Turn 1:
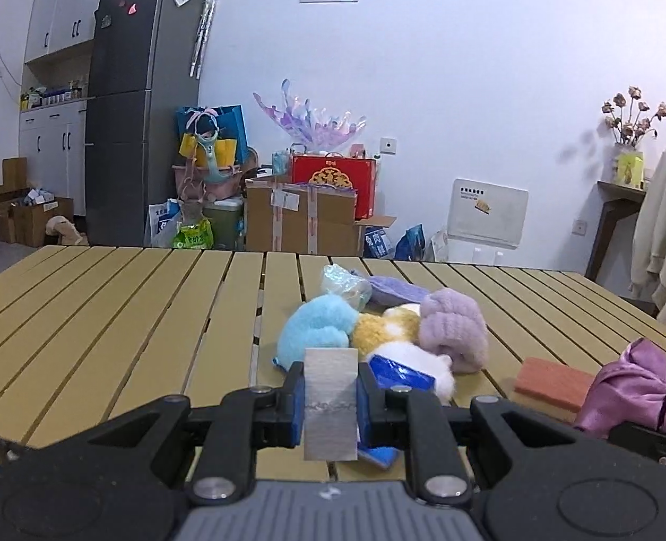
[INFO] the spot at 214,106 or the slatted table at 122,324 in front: The slatted table at 122,324.
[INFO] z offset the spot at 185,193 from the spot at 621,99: 60 centimetres.
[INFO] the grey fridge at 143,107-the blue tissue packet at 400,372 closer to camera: The blue tissue packet.
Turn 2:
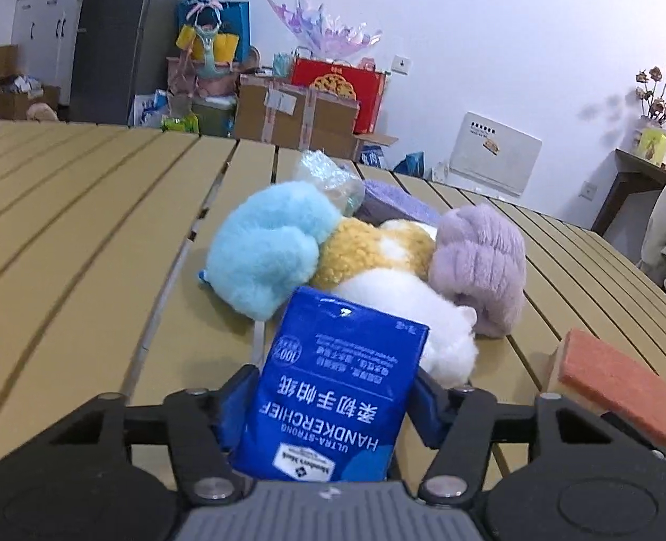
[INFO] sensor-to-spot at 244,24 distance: 174 centimetres.
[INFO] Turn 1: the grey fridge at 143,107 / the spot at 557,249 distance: 246 centimetres.
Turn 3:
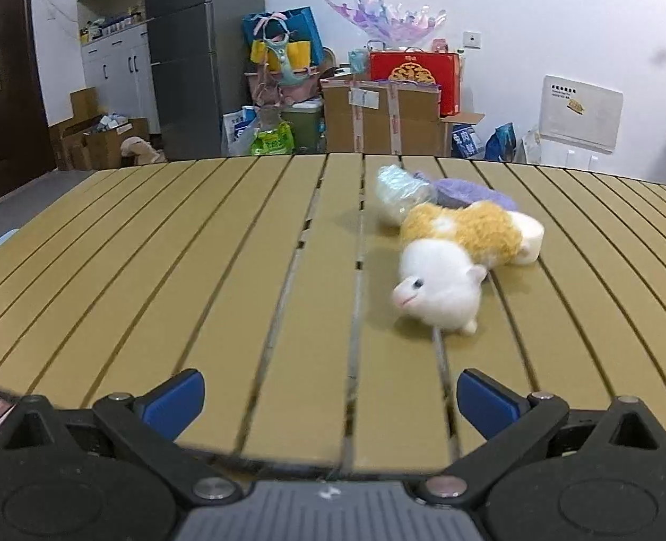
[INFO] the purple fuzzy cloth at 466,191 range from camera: 43 centimetres.
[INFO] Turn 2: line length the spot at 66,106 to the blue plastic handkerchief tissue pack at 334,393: 285 centimetres.
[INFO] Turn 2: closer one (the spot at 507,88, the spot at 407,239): The spot at 407,239.
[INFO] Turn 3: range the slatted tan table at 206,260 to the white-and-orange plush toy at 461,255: 24 centimetres.
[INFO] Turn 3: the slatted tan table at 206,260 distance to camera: 37 centimetres.
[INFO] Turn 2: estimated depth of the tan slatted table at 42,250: 22 centimetres.
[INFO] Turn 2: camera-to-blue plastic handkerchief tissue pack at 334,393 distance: 13 centimetres.
